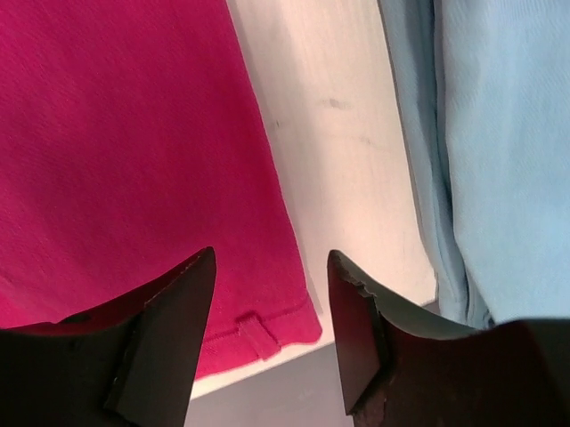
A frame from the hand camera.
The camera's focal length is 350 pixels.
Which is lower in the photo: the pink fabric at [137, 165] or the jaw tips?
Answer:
the jaw tips
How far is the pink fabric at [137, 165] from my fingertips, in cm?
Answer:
6.6 cm
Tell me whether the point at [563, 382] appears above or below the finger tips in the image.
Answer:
below
